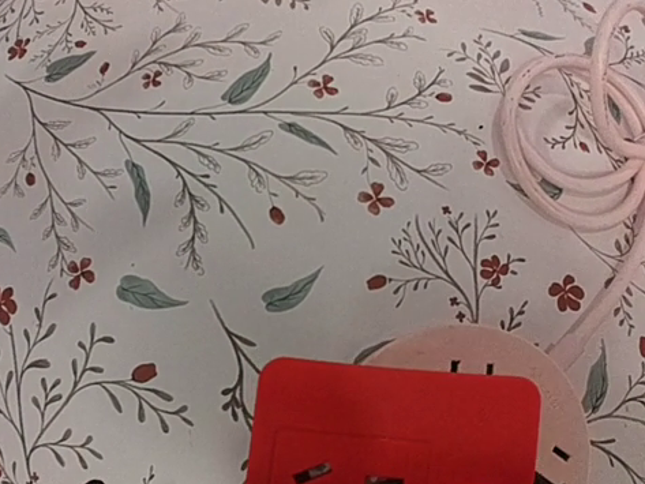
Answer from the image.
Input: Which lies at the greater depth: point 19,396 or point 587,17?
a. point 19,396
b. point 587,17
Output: b
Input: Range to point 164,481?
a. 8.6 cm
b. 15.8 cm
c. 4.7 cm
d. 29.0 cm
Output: b
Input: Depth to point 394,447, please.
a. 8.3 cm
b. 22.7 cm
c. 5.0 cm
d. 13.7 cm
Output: a
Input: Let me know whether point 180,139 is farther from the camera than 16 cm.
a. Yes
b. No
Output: a
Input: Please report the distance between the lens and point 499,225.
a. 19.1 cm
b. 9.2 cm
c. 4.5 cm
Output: a
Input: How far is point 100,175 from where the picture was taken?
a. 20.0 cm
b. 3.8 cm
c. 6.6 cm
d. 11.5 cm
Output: a
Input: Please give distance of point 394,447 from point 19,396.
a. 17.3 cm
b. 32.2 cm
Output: a
